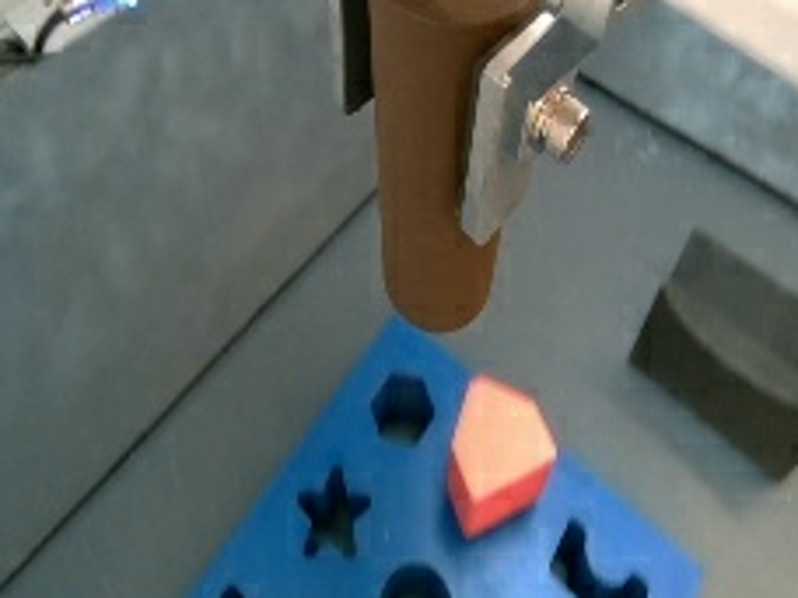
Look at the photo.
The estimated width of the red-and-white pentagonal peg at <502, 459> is 5.8 centimetres.
